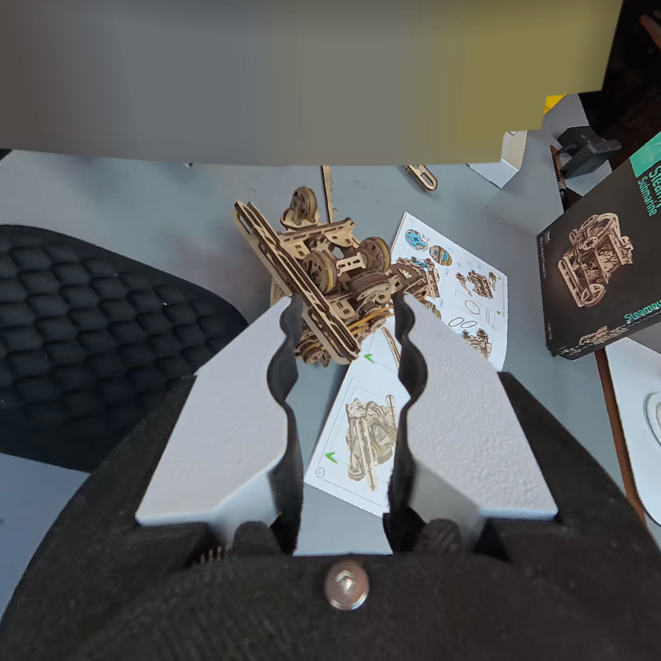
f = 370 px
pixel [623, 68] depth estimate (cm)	262
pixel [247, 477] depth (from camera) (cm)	7
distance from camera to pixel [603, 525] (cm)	6
